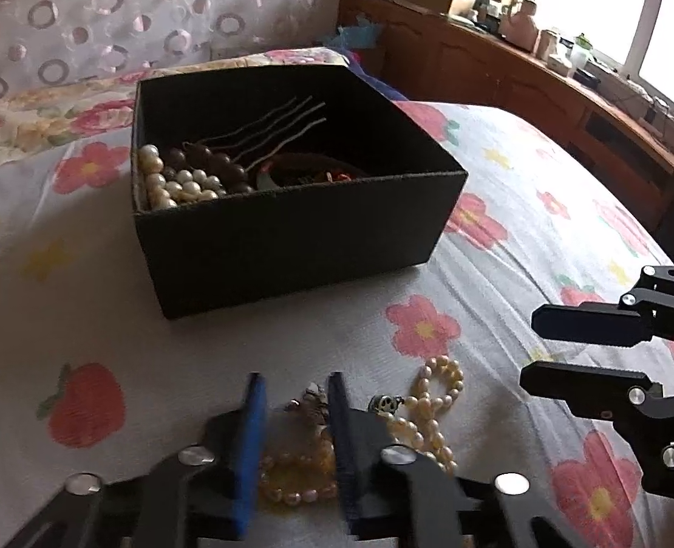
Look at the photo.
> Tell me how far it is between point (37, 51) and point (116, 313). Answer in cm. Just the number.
192.1
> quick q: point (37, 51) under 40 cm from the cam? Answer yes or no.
No.
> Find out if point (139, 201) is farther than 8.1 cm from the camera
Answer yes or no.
Yes.
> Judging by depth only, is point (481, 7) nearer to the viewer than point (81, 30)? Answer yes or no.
No.
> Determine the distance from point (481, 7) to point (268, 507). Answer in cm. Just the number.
204.0
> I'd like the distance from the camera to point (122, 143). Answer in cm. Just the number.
21.8
